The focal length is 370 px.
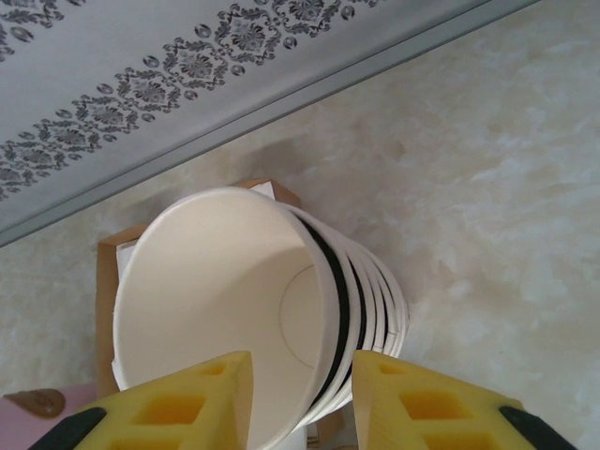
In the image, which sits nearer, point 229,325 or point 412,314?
point 229,325

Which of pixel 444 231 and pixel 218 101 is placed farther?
pixel 218 101

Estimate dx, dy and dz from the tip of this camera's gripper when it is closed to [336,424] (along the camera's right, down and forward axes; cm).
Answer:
(2.7, 11.5, 18.8)

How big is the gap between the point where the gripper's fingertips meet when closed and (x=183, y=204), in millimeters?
77

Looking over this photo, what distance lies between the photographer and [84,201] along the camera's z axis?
50.0 cm

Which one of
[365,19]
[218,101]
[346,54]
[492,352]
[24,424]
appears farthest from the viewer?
[218,101]

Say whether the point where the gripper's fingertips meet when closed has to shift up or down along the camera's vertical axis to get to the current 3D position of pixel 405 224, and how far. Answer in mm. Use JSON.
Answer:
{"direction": "up", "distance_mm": 39}

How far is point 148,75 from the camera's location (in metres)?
0.36

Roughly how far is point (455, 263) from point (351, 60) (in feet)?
0.76

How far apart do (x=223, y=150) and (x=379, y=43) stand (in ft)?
0.65

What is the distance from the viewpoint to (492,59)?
1.027 ft

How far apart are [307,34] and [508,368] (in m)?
0.33

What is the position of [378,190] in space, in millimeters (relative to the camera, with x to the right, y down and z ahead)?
(69, -34, 328)

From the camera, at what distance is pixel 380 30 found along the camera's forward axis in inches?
14.09

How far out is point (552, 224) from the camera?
0.27 m

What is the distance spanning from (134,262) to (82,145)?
368 mm

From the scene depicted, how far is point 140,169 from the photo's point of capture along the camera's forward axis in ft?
1.54

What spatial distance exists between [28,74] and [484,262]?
1.386 feet

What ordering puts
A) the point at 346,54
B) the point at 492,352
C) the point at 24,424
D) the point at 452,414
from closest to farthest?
the point at 452,414 < the point at 492,352 < the point at 24,424 < the point at 346,54

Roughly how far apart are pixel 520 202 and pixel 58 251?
21.16 inches

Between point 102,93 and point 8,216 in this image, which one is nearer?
point 102,93

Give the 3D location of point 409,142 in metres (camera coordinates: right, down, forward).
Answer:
(0.097, -0.077, 0.327)

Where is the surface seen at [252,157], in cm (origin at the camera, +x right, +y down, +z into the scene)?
(-5.1, -7.5, 39.2)

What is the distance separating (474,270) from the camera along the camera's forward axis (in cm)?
28.3

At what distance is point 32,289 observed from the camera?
495mm

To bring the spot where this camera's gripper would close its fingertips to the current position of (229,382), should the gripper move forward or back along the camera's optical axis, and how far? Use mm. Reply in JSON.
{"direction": "back", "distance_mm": 20}

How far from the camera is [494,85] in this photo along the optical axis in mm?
307
